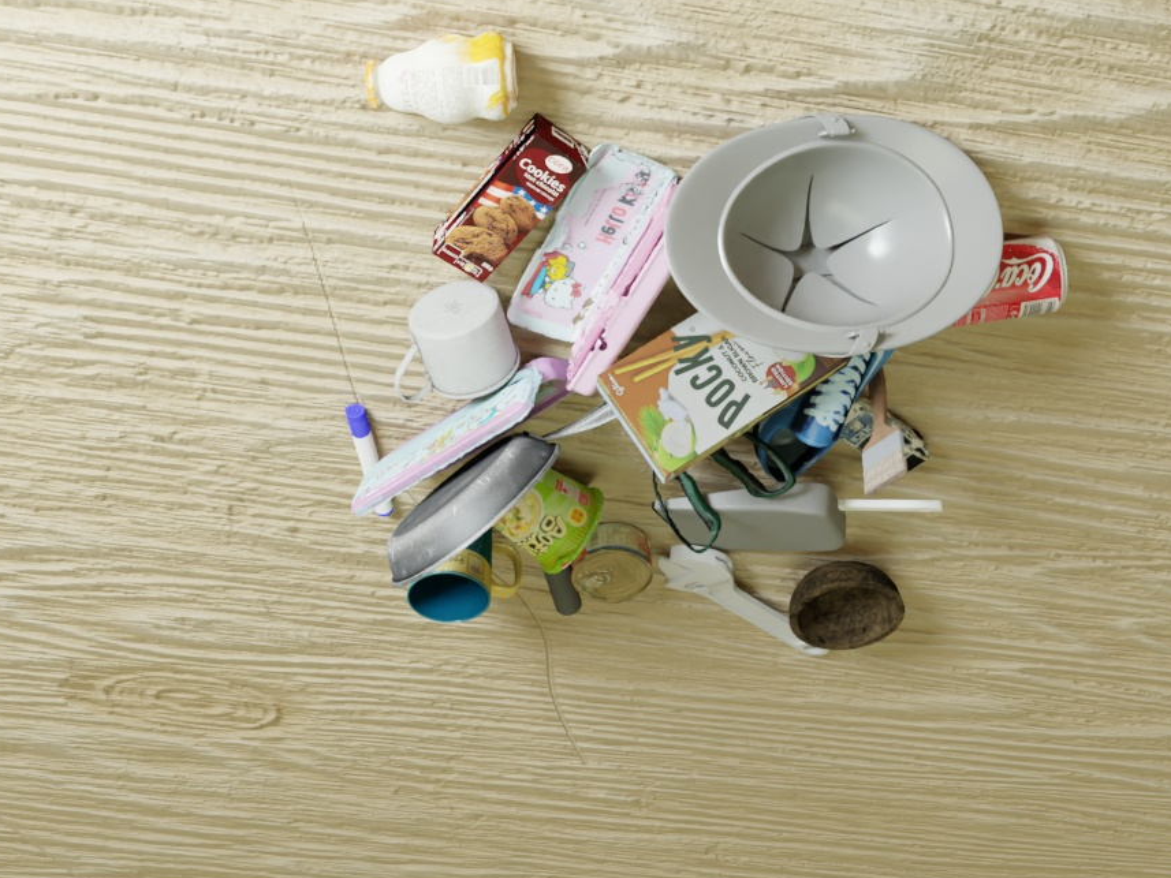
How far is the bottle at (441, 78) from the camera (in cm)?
91.4
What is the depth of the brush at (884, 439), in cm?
110.0
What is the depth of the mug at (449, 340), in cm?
107.5
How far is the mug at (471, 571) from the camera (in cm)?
127.3
